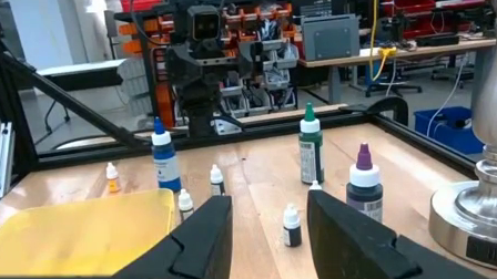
the green bottle near (312,135) forward offset from the gripper tips along the gripper's axis = 38.5 cm.
the green bottle near (312,135) left-right relation to gripper = Right.
